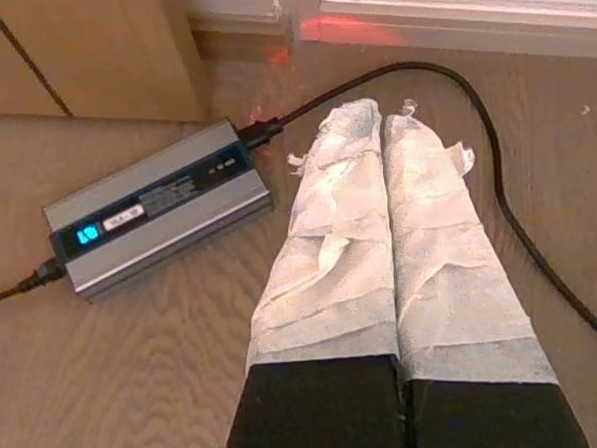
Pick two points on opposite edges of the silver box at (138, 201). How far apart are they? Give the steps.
Actual size: about 11.0 cm
Edge pixels: (123, 169), (166, 256)
Size in pixels = sqrt((166 - 123)^2 + (256 - 169)^2) = 97 px
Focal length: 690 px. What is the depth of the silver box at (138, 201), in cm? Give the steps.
Depth = focal length * actual size / size in pixels = 690 * 11.0 / 97 = 78.2 cm
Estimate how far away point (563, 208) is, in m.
0.78
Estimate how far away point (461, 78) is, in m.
0.85
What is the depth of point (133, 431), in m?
0.70
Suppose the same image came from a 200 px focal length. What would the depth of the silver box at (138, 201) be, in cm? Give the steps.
Depth = focal length * actual size / size in pixels = 200 * 11.0 / 97 = 22.7 cm
